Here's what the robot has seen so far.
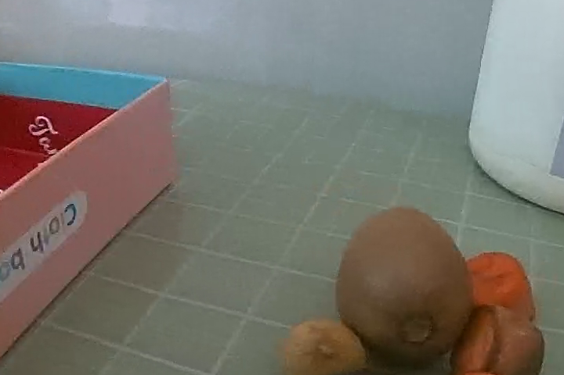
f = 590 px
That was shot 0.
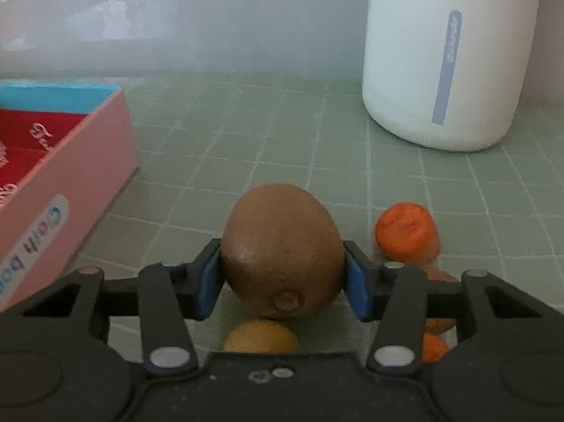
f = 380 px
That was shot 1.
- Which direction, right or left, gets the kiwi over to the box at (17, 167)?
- Left
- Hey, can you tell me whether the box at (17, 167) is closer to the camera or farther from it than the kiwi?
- Farther
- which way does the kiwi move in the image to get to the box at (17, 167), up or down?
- Up
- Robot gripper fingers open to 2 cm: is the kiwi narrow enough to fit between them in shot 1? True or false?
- False
